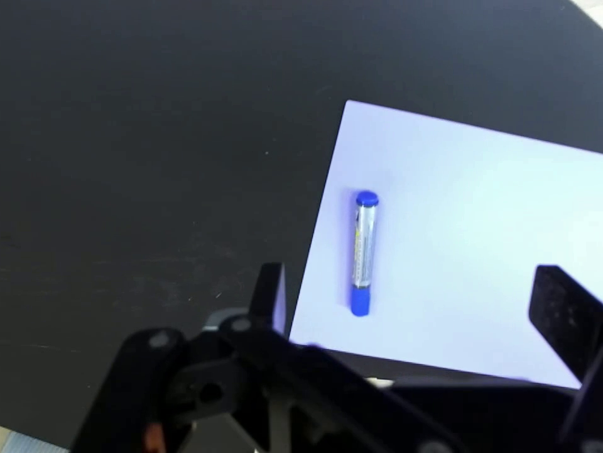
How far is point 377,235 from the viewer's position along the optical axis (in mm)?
413

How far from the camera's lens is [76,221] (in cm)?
42.2

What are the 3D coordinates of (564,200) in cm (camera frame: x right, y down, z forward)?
(22.6, -2.2, 38.5)

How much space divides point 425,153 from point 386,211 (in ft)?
0.199

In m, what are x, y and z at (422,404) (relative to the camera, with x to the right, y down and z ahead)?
(0.024, 0.035, 0.089)

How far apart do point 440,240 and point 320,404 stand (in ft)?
1.157

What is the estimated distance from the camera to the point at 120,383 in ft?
0.309

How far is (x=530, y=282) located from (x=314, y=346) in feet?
1.307

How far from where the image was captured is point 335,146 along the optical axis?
0.372 m

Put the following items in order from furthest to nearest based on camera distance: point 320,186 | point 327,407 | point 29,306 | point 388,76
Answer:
point 29,306
point 320,186
point 388,76
point 327,407

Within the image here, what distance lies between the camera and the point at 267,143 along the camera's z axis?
1.229 feet

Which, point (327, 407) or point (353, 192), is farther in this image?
point (353, 192)

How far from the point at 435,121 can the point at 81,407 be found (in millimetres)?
504

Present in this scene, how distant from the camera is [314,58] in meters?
0.341

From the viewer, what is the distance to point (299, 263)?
1.422 ft

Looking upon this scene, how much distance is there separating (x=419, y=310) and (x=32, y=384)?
436 millimetres

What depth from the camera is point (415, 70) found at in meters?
0.341

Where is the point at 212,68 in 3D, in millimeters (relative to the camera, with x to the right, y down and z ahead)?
(-66, -117, 348)

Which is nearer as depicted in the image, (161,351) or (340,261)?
(161,351)

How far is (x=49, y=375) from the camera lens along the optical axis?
1.725ft

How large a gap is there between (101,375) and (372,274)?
1.067ft

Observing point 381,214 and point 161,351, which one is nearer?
point 161,351

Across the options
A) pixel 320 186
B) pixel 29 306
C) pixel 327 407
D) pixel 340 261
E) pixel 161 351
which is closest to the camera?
pixel 327 407
